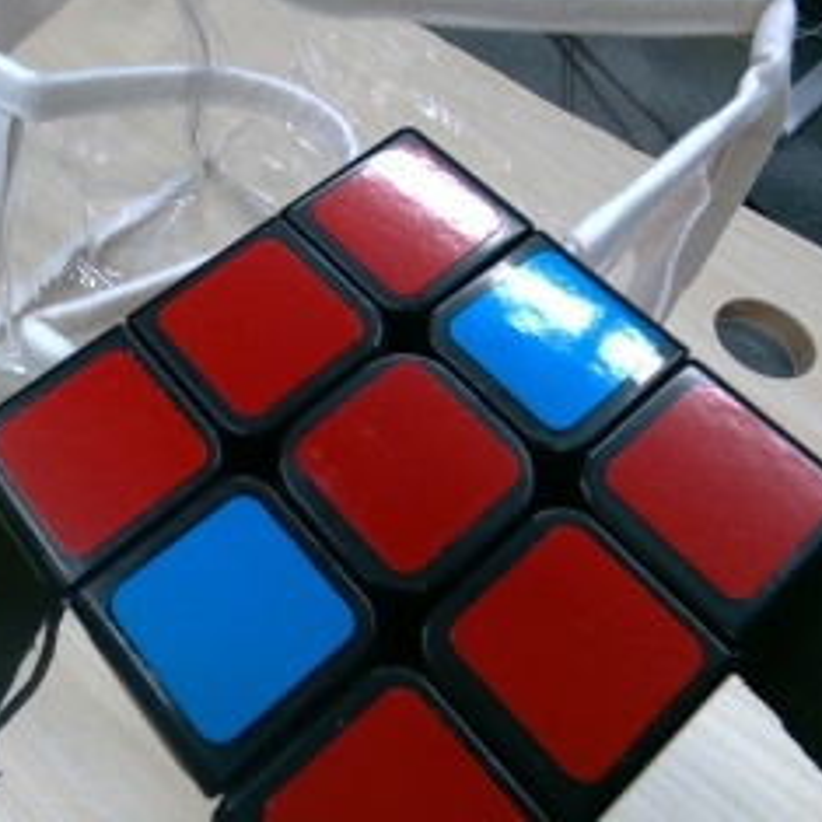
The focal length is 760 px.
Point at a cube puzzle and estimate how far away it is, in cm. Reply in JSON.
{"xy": [421, 526], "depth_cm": 5.5}
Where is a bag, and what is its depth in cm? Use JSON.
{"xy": [124, 148], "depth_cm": 41.4}
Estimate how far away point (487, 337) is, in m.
0.061
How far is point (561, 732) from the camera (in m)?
0.049
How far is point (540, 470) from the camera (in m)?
0.058
